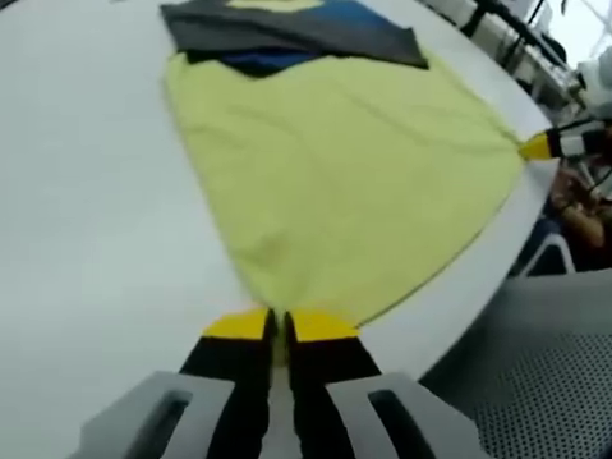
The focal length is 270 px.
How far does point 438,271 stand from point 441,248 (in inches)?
0.66

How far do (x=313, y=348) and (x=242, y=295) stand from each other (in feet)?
0.173

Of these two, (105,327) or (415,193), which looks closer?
(105,327)

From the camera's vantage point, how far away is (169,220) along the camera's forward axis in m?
0.131

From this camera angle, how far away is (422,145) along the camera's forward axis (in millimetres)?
204

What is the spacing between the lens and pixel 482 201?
0.646ft

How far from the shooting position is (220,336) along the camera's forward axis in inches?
3.56

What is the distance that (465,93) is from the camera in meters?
0.279

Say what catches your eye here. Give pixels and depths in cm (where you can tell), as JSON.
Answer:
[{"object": "shirt", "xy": [350, 170], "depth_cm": 17.3}, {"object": "white table", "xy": [23, 188]}]

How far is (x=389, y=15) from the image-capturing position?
35.7 centimetres

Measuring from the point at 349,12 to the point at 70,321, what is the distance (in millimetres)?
466

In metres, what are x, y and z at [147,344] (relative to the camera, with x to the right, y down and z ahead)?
(-0.072, 0.057, 0.104)

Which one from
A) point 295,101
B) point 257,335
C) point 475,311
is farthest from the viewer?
point 295,101

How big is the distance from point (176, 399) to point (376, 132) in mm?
205

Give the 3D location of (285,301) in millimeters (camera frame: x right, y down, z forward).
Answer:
(-9, 35, 129)

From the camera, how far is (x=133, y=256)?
119mm

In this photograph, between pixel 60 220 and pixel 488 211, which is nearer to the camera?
pixel 60 220

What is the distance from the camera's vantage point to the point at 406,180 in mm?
182
